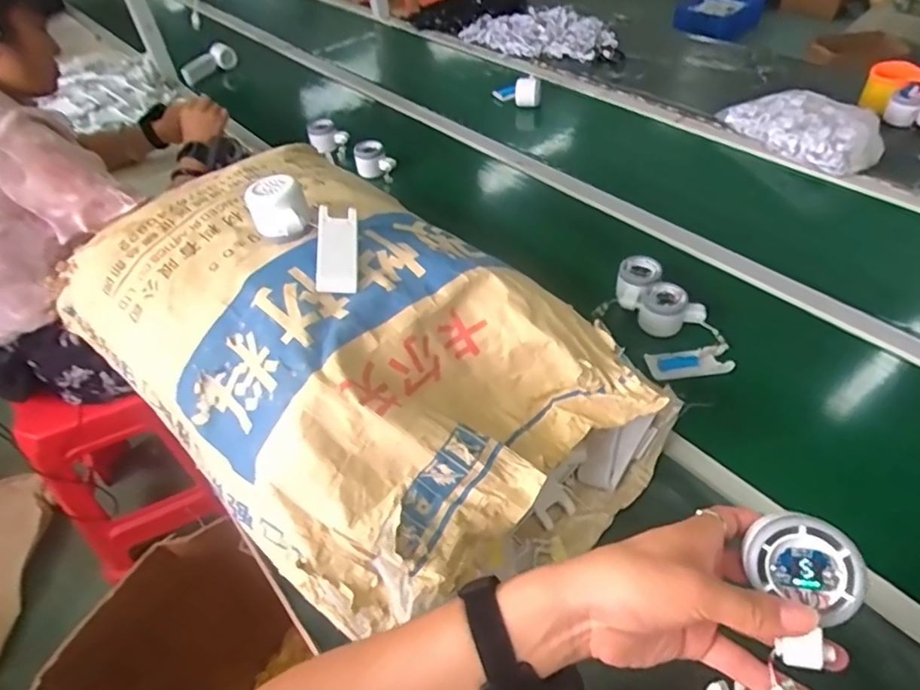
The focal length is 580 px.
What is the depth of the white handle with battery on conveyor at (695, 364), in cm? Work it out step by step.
Endpoints: (650, 373), (733, 361)
Real span ≈ 10.8 cm
Span in the image = √((733 − 650)² + (373 − 361)²) = 84 px
Distance from the camera = focal length × real span / span in the image = 580 × 10.8 / 84 = 74.6 cm
